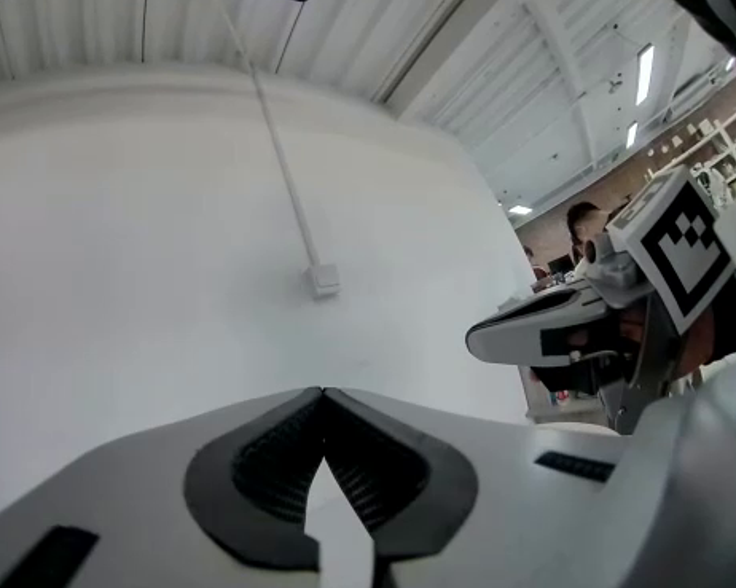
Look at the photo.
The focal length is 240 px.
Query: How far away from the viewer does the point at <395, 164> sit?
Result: 1.19m
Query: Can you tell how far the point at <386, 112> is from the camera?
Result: 1.43m
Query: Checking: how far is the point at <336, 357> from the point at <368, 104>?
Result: 1.60m
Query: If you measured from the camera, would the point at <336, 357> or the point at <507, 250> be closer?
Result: The point at <336, 357>
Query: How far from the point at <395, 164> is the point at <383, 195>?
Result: 0.31m
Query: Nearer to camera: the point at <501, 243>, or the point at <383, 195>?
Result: The point at <383, 195>
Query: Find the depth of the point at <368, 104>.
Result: 1.34m
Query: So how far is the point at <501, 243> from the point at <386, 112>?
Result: 1.25m
